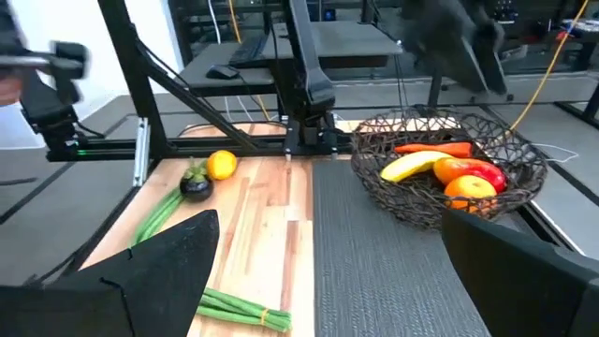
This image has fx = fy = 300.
**Relative to the banana, is the orange at (221, 163) on the left or the right in the image? Return JSON.**
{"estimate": "left"}

**From the camera's view, compared with the basket at (413, 197), is the orange at (221, 163) right or left? Return JSON.**
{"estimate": "left"}

**Does the width of the orange at (221, 163) fall short of 4.3 cm? Return JSON.**
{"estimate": false}

